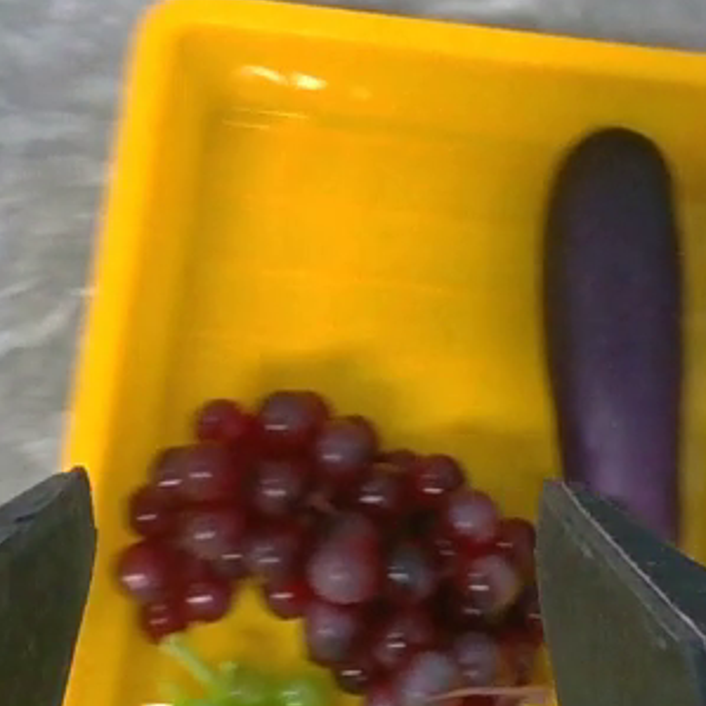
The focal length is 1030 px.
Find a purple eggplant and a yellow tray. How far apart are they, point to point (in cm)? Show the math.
Purple eggplant: at (610, 225), depth ≈ 34.6 cm
Yellow tray: at (345, 140), depth ≈ 39.1 cm
Difference in the image plane ≈ 9.8 cm
Depth difference = 39.1 - 34.6 = 4.5 cm
Distance = √(difference in the image plane² + depth difference²) = √(9.8² + 4.5²) = 10.8 cm
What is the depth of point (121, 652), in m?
0.353
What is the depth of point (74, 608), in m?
0.140
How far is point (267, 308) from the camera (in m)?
0.385
